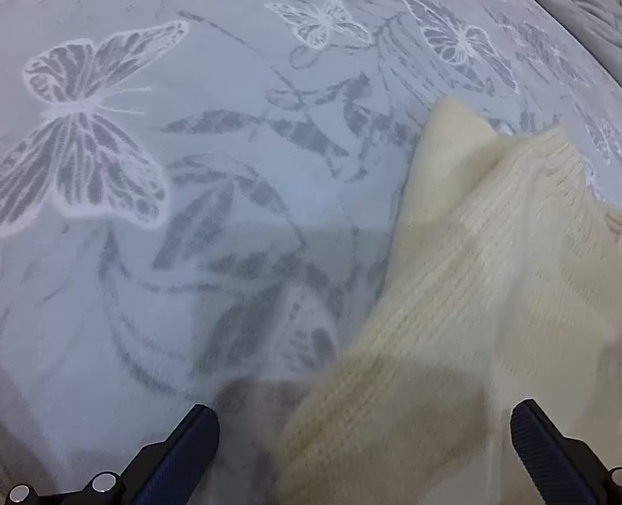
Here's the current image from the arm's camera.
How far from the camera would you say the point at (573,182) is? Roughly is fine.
Roughly 0.17 m from the viewpoint.
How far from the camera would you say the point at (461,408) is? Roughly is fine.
Roughly 0.09 m from the viewpoint.
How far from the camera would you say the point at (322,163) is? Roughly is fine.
Roughly 0.15 m from the viewpoint.
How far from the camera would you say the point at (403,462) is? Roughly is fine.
Roughly 0.08 m from the viewpoint.
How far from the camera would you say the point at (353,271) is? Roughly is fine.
Roughly 0.14 m from the viewpoint.
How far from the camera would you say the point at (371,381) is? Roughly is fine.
Roughly 0.08 m from the viewpoint.
